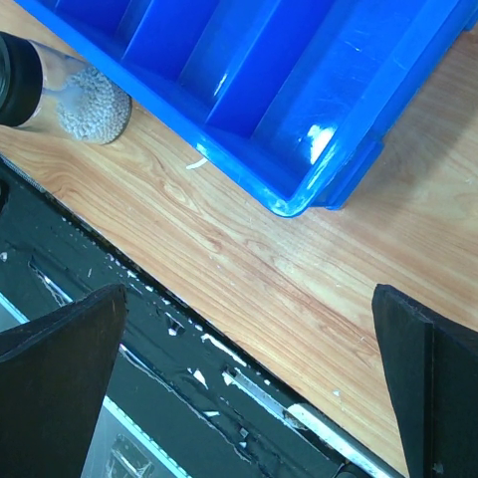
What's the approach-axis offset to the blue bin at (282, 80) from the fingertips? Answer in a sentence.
The along-axis distance from the fingertips to the blue bin at (282, 80) works out to 19.8 cm.
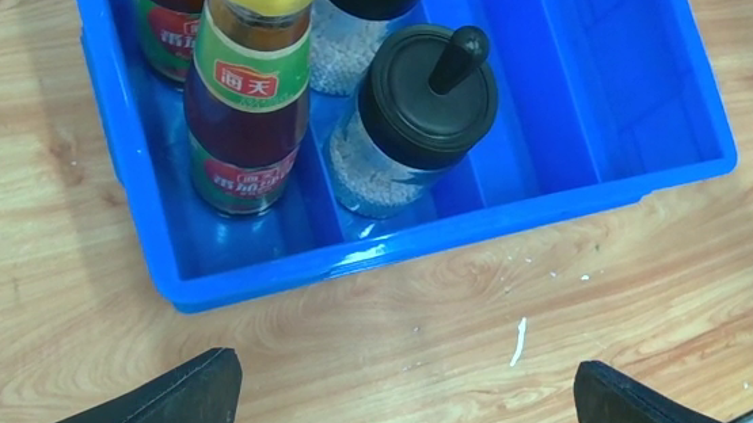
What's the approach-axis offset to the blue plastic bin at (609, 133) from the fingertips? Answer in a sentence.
The along-axis distance from the fingertips to the blue plastic bin at (609, 133) works out to 29.2 cm.
